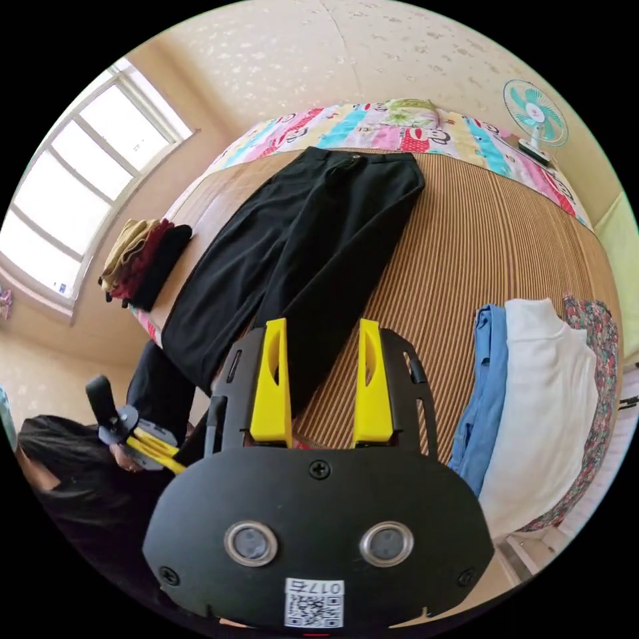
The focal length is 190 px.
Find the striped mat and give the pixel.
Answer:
(466, 253)

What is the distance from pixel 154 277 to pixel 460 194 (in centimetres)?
102.7

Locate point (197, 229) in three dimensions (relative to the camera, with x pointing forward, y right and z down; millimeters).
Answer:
(586, -481, -389)

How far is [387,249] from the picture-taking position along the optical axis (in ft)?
1.137

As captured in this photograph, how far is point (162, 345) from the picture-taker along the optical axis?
0.457 metres

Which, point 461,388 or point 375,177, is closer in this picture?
point 461,388

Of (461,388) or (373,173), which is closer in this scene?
(461,388)

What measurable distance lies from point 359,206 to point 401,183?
0.158 metres

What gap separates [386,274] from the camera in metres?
0.341

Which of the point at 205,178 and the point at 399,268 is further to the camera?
the point at 205,178

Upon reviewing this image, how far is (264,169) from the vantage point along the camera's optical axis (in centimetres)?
58.1

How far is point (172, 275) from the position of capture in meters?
0.549

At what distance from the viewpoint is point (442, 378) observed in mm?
265

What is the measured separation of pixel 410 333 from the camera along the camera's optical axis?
30.0 centimetres

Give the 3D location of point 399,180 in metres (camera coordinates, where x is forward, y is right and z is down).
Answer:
(0.385, 0.218, -0.403)

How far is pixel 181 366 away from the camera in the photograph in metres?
0.425

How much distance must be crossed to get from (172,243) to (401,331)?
798mm

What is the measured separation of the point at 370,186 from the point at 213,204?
0.638 metres
